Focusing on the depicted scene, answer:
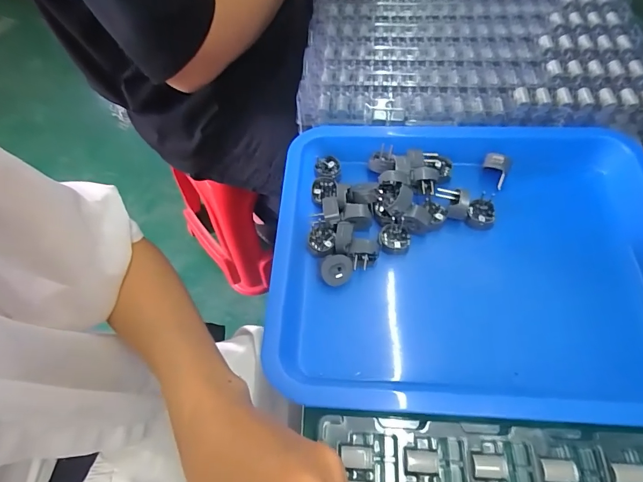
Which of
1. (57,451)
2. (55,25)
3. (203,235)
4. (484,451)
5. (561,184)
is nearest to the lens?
(57,451)

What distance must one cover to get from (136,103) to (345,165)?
36.6 centimetres

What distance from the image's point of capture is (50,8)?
0.512 m

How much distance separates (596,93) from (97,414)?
1.665 ft

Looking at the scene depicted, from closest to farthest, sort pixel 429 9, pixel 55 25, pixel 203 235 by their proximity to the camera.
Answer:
pixel 429 9 < pixel 55 25 < pixel 203 235

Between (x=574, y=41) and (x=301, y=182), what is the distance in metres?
0.336

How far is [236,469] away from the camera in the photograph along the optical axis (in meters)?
0.182

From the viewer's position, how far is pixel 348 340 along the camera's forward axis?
317mm

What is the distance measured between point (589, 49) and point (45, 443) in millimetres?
580

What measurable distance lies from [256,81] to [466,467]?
2.246 feet

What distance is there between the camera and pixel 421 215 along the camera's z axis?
350 millimetres

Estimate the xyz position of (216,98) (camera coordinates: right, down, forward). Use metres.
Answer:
(-0.166, -0.225, 0.622)

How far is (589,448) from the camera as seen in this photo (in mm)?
256

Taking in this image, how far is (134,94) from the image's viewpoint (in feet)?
1.854

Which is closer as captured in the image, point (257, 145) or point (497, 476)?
point (497, 476)

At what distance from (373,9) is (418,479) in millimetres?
499

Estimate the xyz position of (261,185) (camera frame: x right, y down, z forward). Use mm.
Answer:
(-105, -97, 688)

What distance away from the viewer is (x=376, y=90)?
1.370 feet

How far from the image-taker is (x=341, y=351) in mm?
312

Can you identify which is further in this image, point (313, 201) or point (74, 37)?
point (74, 37)

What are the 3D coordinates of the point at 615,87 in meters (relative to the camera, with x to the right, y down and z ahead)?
(0.293, -0.152, 0.392)

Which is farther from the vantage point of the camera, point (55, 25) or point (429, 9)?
point (55, 25)

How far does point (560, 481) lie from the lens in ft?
0.814
